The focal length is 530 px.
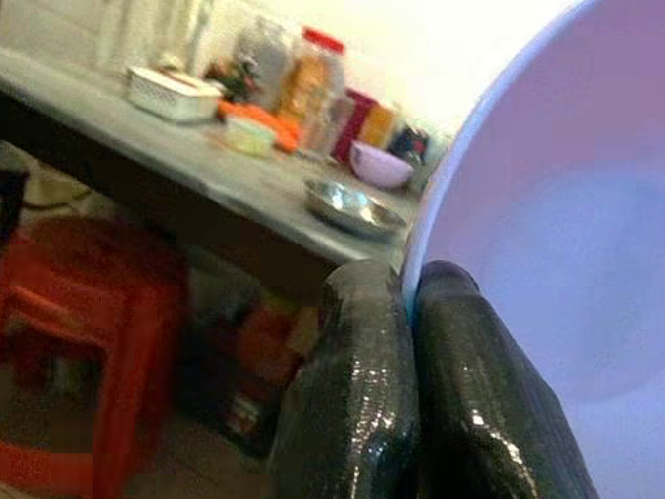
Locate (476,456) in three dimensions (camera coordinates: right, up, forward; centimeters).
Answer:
(1.6, -2.2, 5.7)

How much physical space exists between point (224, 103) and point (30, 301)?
527mm

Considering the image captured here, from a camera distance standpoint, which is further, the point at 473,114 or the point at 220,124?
the point at 220,124

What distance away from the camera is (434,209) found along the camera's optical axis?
0.282ft

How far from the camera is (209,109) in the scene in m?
1.009

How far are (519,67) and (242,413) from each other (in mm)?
1304

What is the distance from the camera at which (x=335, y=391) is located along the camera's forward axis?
0.061m

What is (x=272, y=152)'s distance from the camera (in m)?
1.011

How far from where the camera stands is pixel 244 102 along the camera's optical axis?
121.7cm

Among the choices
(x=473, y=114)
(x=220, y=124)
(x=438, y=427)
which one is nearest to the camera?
(x=438, y=427)

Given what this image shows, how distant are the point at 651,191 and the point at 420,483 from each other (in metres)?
0.100

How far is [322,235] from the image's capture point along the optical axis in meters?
0.640

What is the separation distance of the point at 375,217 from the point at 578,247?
658mm

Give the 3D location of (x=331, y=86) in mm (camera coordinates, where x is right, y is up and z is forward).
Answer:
(-2, 393, 1295)

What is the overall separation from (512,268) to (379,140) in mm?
1115

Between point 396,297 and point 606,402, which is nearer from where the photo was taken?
point 396,297

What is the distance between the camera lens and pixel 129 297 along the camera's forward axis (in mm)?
876

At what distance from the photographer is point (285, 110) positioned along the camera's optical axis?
1.236 meters

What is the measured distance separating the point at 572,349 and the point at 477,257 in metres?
0.039

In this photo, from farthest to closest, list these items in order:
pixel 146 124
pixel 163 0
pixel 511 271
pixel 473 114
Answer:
1. pixel 163 0
2. pixel 146 124
3. pixel 511 271
4. pixel 473 114

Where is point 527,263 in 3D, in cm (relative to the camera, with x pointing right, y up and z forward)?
(4.6, -0.3, 12.4)

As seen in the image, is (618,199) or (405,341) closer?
(405,341)

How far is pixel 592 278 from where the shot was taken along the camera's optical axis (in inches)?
5.08
